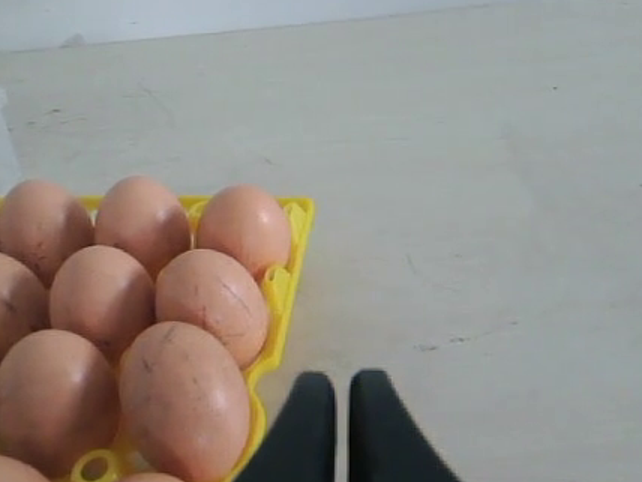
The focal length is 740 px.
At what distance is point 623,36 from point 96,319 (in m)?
0.47

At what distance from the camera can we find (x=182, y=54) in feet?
2.06

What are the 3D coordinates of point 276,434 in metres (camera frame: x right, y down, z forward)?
(-0.006, 0.025, 0.095)

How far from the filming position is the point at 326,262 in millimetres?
401

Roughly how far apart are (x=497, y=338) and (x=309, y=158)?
19.2 centimetres

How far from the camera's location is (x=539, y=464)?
11.50 inches

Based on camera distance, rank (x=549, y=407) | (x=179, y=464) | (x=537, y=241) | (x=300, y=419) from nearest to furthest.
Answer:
1. (x=300, y=419)
2. (x=179, y=464)
3. (x=549, y=407)
4. (x=537, y=241)

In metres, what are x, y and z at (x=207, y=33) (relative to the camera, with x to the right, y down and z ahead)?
(-0.100, -0.184, 0.658)

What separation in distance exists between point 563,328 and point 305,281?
0.13m

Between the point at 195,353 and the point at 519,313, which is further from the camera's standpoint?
the point at 519,313

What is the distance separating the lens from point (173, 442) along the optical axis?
0.824 ft

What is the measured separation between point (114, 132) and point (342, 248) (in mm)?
216

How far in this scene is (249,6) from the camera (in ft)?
2.11

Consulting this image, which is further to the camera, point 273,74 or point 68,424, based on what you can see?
point 273,74

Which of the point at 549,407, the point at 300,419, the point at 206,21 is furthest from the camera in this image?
the point at 206,21

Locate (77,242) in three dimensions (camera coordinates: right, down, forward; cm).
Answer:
(-11.4, 0.1, 35.2)

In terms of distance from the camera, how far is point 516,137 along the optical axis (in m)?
0.48

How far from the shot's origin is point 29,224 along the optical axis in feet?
1.11

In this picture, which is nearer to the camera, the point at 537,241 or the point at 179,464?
the point at 179,464

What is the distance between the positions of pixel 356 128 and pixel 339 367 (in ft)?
0.70

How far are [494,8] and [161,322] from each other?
0.47 meters

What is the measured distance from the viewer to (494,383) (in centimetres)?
32.6

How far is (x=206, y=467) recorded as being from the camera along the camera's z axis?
0.26 meters
